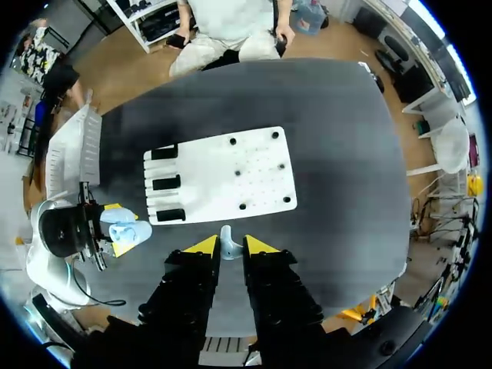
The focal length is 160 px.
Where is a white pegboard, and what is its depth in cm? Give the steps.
Pixel: (226, 177)
Edge pixels: (212, 137), (224, 219)
Size in the image = √((224 − 212)² + (219 − 137)²) = 83 px
Physical size ≈ 15.8 cm
Distance = focal length × physical size / size in the image = 160 × 15.8 / 83 = 30.5 cm
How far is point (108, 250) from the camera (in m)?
0.146
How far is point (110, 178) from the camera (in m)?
0.328
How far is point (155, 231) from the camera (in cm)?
30.6
